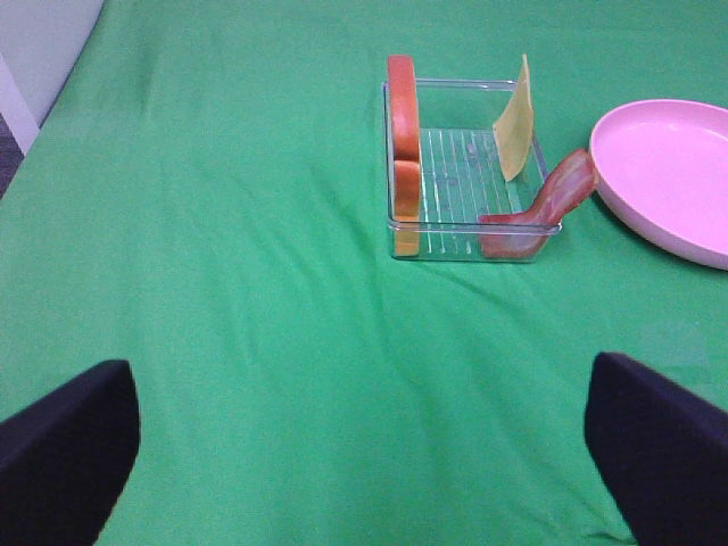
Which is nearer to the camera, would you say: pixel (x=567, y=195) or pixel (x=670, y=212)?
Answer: Pixel (x=567, y=195)
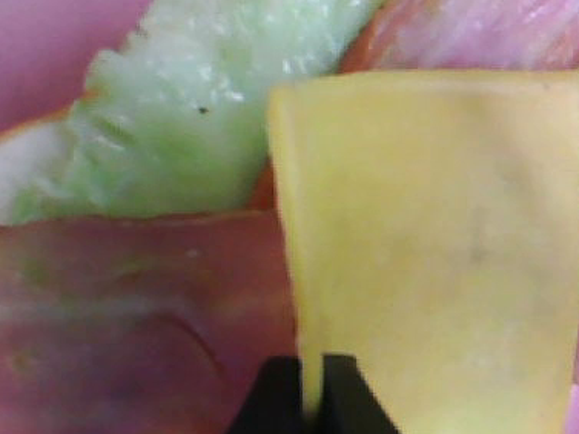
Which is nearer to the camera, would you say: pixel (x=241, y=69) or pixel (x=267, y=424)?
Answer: Pixel (x=267, y=424)
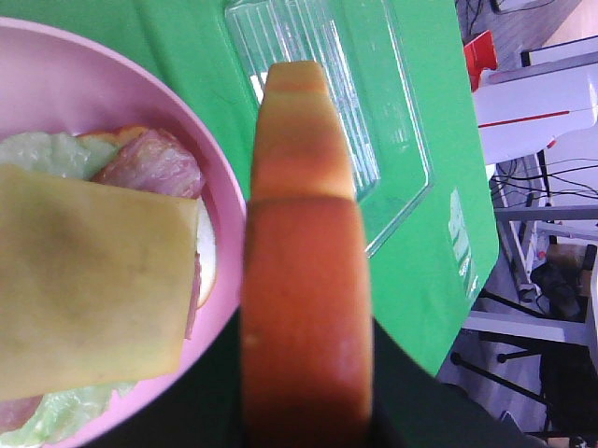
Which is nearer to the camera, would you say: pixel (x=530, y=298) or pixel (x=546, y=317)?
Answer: Pixel (x=546, y=317)
